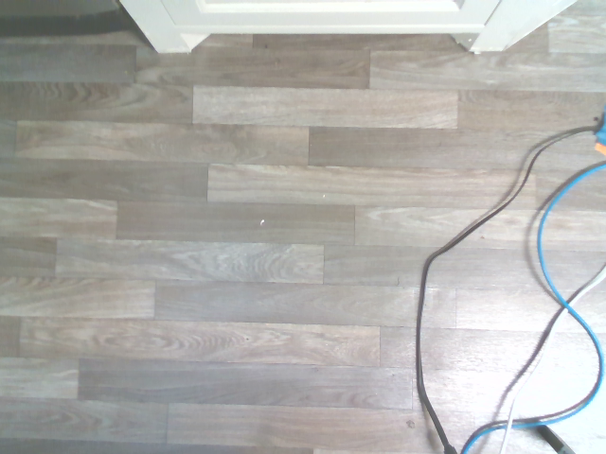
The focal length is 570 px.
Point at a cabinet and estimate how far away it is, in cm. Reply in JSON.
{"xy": [322, 19], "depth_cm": 85.8}
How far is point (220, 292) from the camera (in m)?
0.957
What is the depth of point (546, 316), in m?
0.946
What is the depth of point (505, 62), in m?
0.970
